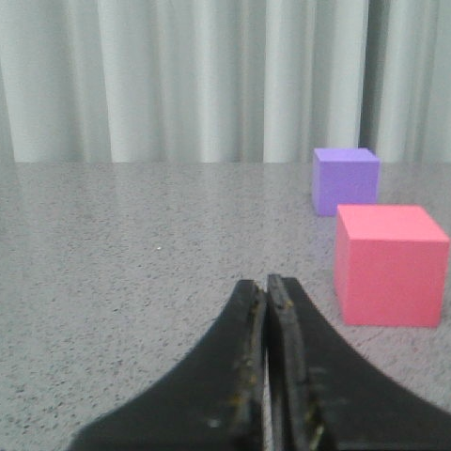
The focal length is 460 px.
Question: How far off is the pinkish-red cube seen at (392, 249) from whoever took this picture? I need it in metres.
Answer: Maybe 0.281 m.

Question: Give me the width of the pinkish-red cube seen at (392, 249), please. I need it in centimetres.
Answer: The pinkish-red cube seen at (392, 249): about 7.3 cm.

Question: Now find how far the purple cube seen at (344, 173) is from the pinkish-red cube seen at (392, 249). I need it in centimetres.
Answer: Straight line: 20.0 cm.

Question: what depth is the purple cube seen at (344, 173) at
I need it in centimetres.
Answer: The depth is 47.2 cm.

